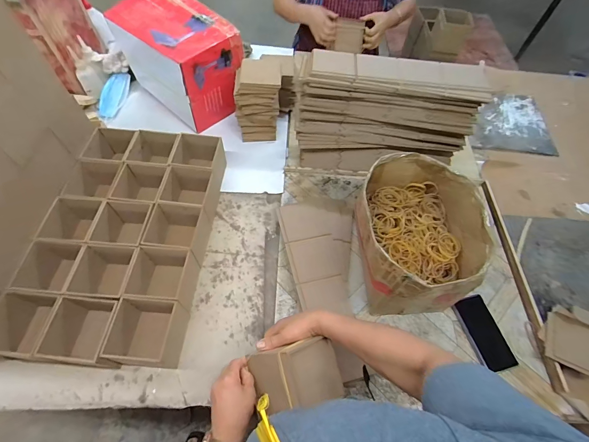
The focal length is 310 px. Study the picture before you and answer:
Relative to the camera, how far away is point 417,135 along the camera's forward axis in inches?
33.23

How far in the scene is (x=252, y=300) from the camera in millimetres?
733

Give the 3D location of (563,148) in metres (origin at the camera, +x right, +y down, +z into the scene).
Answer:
(1.166, -0.316, 1.347)

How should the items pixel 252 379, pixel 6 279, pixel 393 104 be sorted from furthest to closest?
pixel 393 104
pixel 6 279
pixel 252 379

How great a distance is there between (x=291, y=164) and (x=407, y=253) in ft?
1.434

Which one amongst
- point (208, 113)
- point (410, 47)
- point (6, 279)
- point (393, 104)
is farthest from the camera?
point (410, 47)

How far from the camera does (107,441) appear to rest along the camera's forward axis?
3.749 ft

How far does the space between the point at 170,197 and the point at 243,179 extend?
26.9 centimetres

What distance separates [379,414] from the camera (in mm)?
271

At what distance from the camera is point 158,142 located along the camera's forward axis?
2.925 feet

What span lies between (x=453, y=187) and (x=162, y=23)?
872mm

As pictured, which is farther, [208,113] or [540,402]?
[208,113]

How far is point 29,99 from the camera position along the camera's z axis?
632 mm

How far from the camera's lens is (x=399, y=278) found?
0.574 meters

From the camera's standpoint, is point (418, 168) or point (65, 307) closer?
point (65, 307)

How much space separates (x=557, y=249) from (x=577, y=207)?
0.204m

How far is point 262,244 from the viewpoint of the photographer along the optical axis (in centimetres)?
80.7

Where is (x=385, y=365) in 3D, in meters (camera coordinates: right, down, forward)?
(0.133, 0.211, 0.455)

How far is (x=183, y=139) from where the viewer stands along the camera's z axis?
0.854 meters

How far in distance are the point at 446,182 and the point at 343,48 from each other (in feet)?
2.632

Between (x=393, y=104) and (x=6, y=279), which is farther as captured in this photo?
(x=393, y=104)

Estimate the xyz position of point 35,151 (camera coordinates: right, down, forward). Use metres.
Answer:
(-0.551, -0.148, 0.661)

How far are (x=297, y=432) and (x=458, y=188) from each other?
2.021 ft
